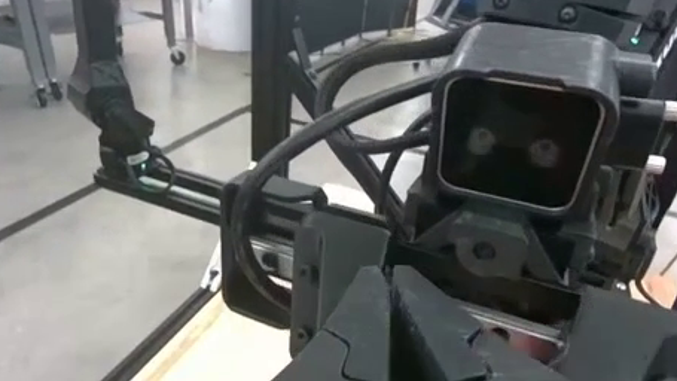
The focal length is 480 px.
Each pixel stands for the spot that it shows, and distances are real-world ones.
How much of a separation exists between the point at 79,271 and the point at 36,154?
1097 millimetres

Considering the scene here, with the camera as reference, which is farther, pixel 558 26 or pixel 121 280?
pixel 121 280

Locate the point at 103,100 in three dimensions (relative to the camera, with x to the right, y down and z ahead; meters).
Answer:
(-0.292, -0.112, 0.600)

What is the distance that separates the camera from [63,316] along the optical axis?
1550mm

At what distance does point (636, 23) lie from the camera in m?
0.179

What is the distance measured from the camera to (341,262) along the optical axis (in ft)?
0.481

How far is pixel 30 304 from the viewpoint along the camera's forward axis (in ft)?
5.199

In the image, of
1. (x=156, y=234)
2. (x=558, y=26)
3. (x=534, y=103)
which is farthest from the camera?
(x=156, y=234)

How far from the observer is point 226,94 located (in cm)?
359.1

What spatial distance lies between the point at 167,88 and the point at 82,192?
1.548 metres

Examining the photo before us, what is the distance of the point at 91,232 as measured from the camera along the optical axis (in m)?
1.957

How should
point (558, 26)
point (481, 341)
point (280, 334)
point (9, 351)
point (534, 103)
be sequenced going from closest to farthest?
point (481, 341), point (534, 103), point (558, 26), point (280, 334), point (9, 351)

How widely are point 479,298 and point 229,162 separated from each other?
8.431 feet

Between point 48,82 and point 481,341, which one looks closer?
point 481,341

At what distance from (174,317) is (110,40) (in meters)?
0.340

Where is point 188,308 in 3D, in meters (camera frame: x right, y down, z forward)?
(-0.155, 0.122, 0.495)

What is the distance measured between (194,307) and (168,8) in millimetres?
4227

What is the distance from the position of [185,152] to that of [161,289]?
117.7 cm

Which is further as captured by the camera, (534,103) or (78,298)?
(78,298)

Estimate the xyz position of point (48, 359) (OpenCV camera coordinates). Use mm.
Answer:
(-855, 498, 1401)

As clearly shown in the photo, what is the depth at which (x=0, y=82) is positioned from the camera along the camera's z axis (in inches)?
132.33

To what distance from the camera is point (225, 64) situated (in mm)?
4239

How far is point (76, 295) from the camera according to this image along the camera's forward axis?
1.637 metres
